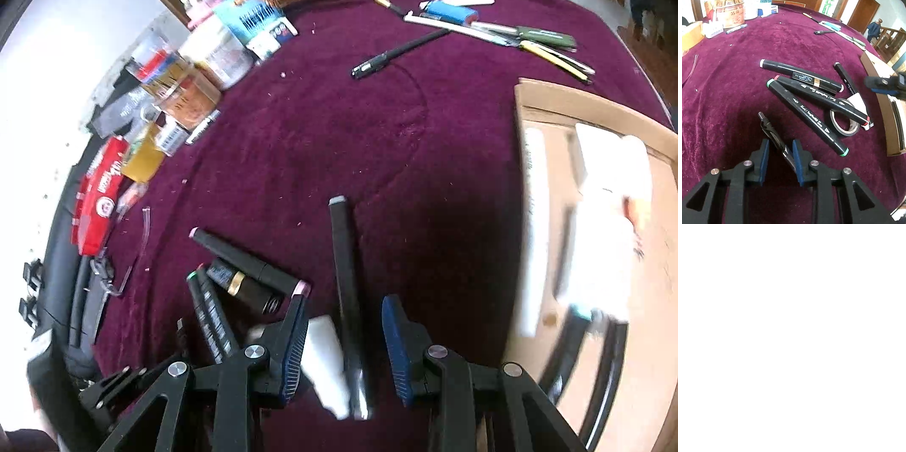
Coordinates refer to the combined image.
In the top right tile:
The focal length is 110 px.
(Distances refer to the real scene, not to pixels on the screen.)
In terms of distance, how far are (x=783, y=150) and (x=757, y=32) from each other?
277 mm

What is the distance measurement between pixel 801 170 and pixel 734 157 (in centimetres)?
8.1

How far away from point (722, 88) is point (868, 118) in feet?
0.690

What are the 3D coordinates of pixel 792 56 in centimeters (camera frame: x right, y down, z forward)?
(0.0, -10.9, 19.9)

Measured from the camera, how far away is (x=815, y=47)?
23.7cm

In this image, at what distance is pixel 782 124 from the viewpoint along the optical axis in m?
0.137

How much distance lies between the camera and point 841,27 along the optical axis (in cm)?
41.5

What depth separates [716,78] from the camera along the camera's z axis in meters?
0.139

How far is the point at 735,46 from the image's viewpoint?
0.589ft

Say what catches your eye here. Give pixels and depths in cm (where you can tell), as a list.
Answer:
- yellow tape roll [687,37]
- tape ring [844,124]
- slim black pen [774,135]: 12.4 cm

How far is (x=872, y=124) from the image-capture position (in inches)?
6.43

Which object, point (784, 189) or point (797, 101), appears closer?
point (784, 189)

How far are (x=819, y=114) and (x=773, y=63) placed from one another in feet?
0.346

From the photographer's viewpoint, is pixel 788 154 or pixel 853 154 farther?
pixel 853 154

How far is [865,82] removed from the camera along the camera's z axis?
0.151 metres

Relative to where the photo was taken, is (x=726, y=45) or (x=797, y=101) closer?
(x=797, y=101)

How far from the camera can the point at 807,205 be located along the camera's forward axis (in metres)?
0.101

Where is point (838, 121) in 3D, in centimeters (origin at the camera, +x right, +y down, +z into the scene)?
(7.0, 1.5, 16.2)
